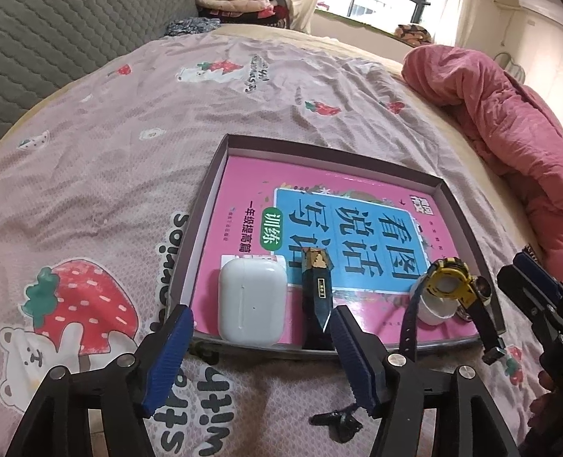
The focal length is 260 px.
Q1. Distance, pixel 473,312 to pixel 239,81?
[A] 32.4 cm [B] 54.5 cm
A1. B

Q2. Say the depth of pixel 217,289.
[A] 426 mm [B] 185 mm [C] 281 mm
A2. B

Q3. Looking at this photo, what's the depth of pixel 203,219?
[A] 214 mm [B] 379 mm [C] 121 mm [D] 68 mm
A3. A

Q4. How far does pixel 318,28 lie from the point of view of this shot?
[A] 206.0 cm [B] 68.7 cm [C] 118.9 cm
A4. A

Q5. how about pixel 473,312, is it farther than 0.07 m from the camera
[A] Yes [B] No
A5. A

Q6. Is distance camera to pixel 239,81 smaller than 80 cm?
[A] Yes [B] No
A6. A

